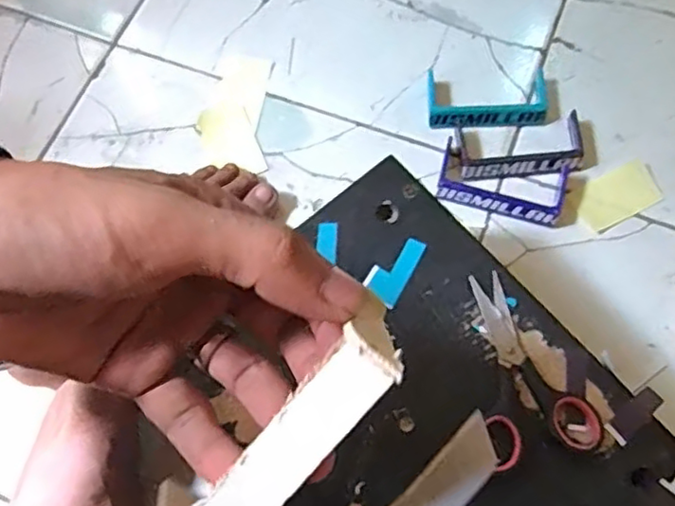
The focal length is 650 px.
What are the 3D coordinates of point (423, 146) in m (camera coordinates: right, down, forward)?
(0.078, -0.097, 0.584)

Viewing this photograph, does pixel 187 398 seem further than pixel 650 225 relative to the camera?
No

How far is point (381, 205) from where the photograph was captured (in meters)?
0.423

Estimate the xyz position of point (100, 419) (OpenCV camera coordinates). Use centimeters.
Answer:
(-16.2, 11.4, 44.8)

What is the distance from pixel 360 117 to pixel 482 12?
167 mm

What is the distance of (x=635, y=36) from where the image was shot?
2.004 ft

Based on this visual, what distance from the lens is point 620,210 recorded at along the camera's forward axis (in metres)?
0.550

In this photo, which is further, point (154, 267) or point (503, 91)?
point (503, 91)

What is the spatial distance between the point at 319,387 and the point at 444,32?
0.520 meters

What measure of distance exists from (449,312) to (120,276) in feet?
0.825

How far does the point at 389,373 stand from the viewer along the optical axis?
0.184m

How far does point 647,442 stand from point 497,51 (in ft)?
1.304

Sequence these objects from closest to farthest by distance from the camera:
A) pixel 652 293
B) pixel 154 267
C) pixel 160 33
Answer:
pixel 154 267, pixel 652 293, pixel 160 33

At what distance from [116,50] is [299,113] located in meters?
0.202

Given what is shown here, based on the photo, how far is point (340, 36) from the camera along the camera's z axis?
0.631 metres

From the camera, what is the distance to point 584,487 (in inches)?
13.94

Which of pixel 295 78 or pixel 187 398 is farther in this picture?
pixel 295 78

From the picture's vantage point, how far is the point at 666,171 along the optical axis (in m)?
0.560

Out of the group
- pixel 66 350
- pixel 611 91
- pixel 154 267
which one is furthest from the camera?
pixel 611 91

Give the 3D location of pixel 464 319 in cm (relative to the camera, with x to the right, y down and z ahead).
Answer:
(7.7, 4.1, 39.2)

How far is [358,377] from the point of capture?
18.6 centimetres

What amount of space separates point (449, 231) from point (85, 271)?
269 millimetres

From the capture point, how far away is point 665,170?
56.1cm
